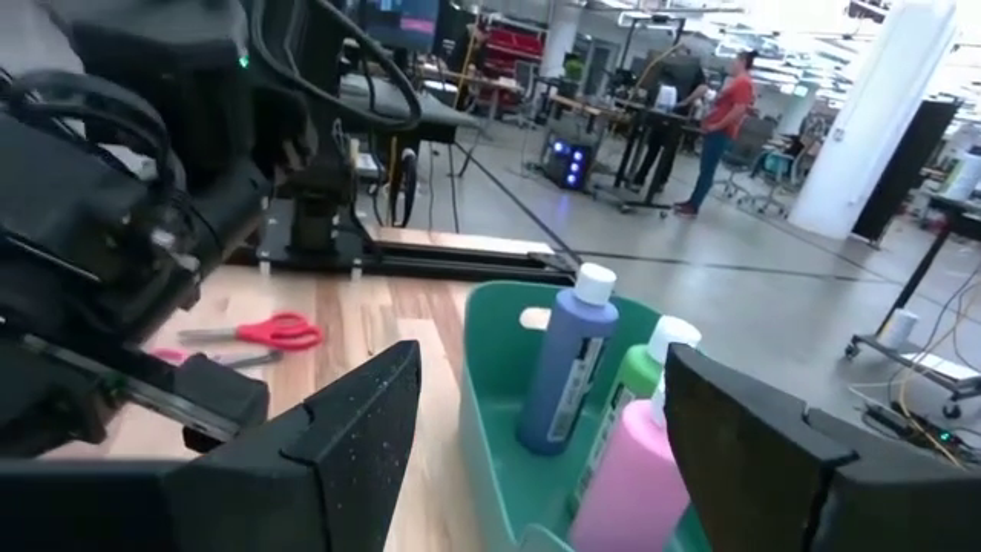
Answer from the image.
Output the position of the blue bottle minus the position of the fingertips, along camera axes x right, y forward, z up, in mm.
(55, 258, -20)

